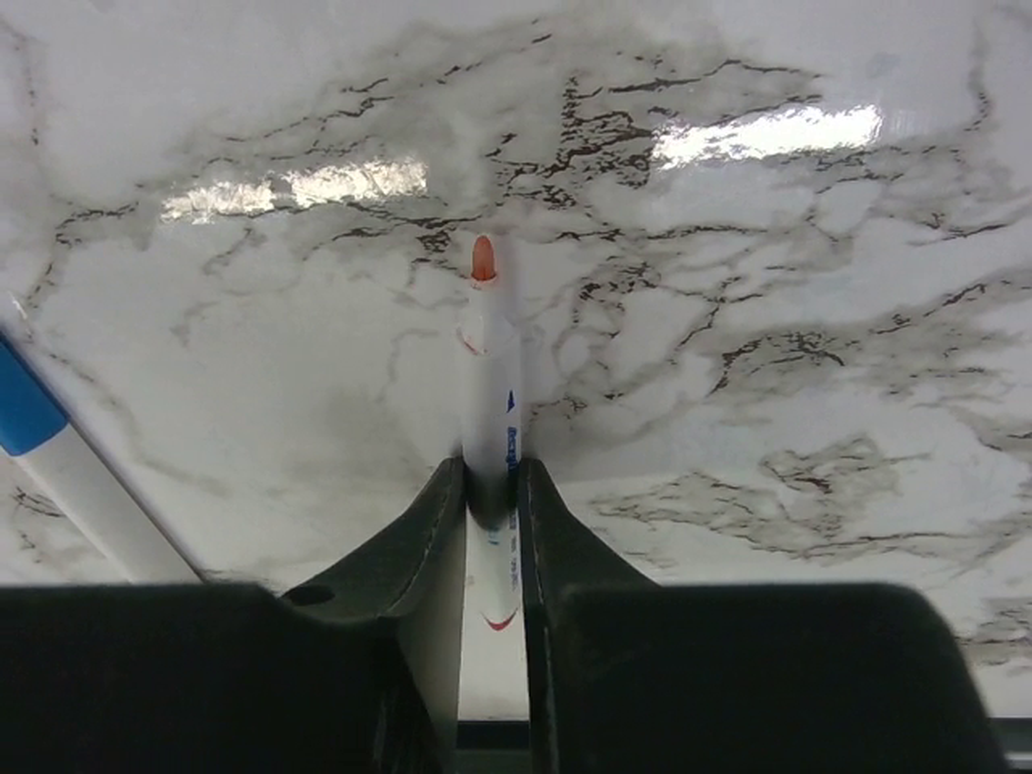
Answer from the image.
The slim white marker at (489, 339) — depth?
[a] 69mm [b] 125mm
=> b
